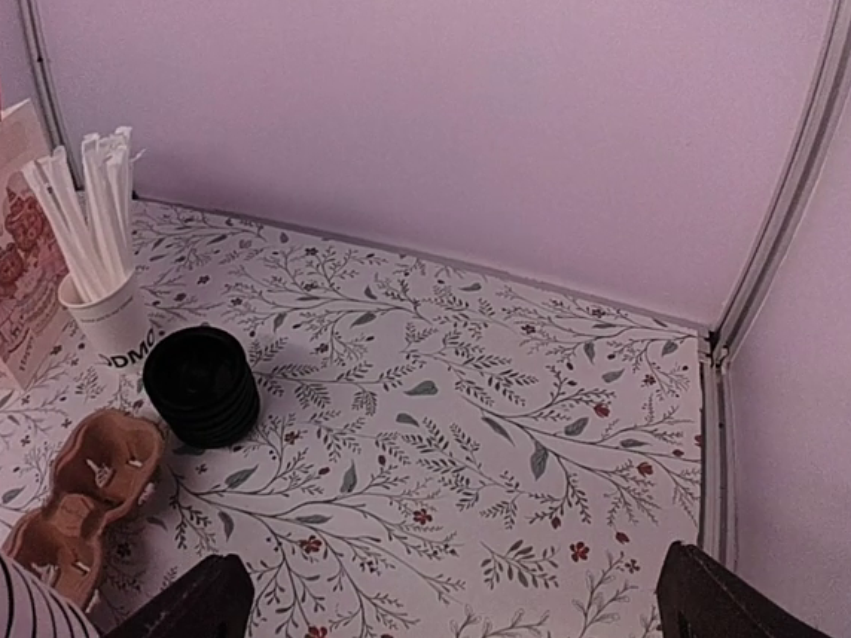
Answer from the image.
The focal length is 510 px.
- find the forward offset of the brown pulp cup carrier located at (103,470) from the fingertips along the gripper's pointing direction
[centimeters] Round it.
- 23 cm.
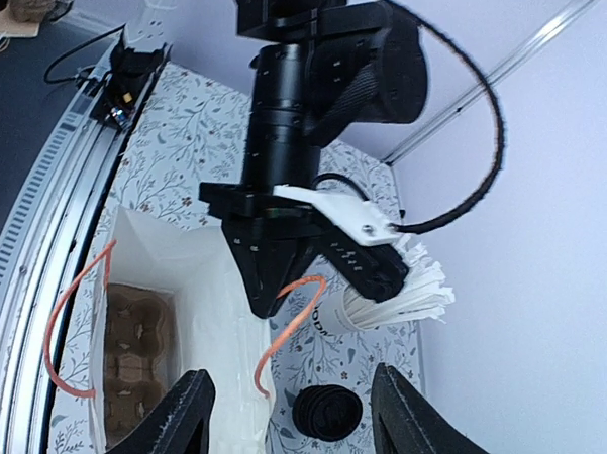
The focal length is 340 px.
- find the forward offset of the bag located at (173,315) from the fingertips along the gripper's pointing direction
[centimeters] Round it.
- 27 cm.
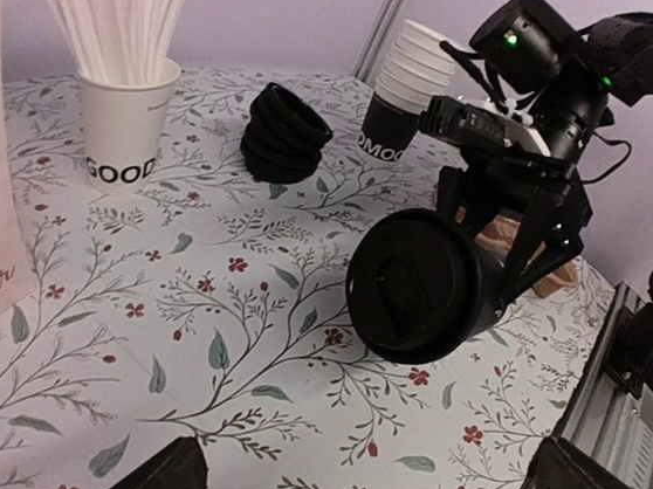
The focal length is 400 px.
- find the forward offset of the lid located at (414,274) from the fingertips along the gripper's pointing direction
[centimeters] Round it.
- 13 cm.
